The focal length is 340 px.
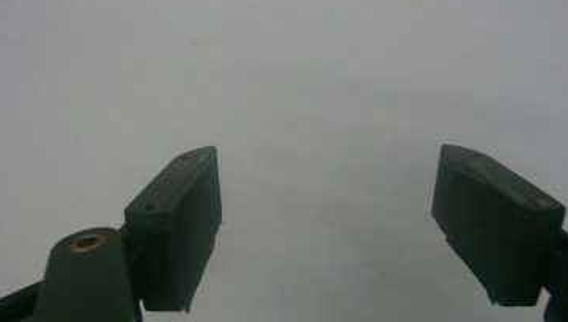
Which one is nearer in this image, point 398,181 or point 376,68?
point 398,181

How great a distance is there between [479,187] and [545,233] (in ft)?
0.054

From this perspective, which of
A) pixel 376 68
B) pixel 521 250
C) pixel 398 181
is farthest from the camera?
pixel 376 68

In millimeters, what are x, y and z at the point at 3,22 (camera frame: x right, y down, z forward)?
(-173, -85, 223)

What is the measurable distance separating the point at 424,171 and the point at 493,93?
0.055 metres

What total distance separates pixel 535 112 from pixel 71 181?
0.213 m

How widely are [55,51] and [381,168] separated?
0.195 meters

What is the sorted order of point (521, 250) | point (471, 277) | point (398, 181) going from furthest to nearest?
point (398, 181)
point (471, 277)
point (521, 250)

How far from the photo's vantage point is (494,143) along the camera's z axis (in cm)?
14.3

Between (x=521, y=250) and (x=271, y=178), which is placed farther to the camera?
(x=271, y=178)

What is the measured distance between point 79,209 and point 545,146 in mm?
203

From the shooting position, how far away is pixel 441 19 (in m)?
0.180

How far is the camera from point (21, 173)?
6.58 inches

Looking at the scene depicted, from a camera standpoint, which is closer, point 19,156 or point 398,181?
point 398,181

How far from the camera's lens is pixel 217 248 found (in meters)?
0.138

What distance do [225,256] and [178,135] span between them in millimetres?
64

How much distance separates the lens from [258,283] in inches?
5.08

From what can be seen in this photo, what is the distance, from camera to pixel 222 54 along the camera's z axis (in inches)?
7.38

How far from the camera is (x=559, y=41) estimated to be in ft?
0.538

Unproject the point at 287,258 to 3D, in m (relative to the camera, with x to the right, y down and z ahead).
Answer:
(0.001, 0.038, 0.132)

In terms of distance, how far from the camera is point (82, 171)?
163 mm

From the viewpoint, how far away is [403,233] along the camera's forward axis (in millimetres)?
130

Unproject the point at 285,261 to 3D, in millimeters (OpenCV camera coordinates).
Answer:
(1, 39, 132)
